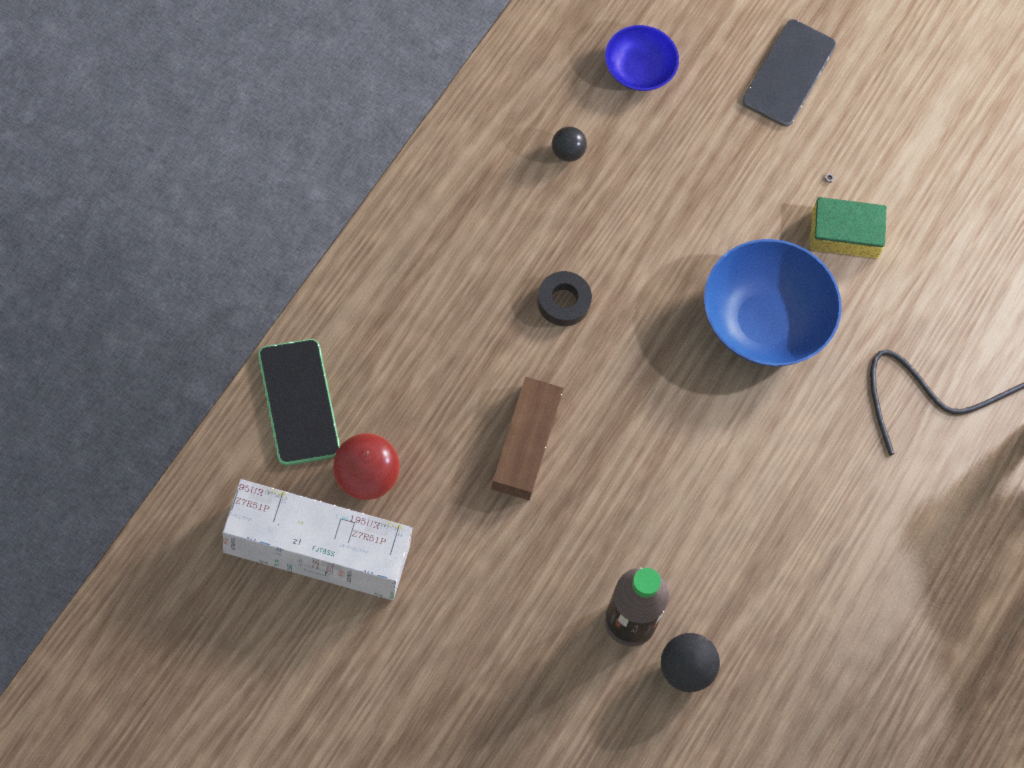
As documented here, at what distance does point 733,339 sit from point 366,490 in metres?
0.49

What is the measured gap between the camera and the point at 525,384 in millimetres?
3121

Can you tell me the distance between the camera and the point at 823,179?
129.64 inches

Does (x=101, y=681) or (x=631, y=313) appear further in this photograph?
(x=631, y=313)

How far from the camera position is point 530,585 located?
305.4 centimetres

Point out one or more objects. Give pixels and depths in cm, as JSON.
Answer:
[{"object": "bowl", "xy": [772, 302], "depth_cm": 321.6}]

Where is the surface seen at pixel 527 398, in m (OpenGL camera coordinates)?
(0.018, -0.017, -3.114)

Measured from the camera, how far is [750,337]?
10.485 feet

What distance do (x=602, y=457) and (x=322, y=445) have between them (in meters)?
0.33

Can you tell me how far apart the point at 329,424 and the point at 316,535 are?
17.0 cm

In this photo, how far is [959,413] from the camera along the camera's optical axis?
3.18 metres

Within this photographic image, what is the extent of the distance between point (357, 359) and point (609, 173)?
39.9 centimetres

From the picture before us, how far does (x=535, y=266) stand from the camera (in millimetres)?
3212

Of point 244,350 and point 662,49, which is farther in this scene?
point 244,350

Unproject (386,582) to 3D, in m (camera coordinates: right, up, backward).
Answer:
(-0.140, -0.222, -2.981)

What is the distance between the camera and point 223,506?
3.06 m

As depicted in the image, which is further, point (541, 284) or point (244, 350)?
point (244, 350)

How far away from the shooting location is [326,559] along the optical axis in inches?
117.01
